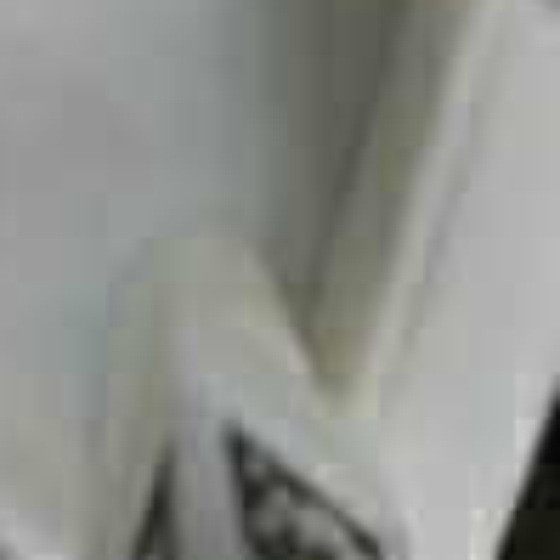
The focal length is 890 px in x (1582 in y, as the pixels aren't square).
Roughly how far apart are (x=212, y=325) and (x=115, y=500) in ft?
0.06

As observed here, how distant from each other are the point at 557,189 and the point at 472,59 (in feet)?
0.05

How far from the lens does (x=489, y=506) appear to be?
129 mm

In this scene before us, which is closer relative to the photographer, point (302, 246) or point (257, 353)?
point (257, 353)

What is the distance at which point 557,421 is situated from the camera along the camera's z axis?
0.534ft

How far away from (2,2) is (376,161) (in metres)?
0.06

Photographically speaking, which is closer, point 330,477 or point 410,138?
point 330,477

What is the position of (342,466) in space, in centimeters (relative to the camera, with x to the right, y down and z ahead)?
(0.8, 1.3, 11.3)

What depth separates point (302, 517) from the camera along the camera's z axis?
3.75 inches

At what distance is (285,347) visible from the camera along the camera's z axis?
128mm

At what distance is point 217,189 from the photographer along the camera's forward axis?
14.5 cm

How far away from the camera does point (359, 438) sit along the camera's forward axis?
0.12 m

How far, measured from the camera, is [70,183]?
14.0 centimetres

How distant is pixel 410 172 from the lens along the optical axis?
12.6 cm

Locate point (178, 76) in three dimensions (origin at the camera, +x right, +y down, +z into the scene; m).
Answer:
(-0.016, -0.018, 0.141)

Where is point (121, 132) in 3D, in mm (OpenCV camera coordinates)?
(-25, -13, 140)

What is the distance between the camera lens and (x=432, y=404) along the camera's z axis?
127 millimetres

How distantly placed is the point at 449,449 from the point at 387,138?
0.092ft

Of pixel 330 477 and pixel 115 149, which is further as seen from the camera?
pixel 115 149

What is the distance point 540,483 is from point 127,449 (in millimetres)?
82

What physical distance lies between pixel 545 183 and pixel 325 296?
0.122ft
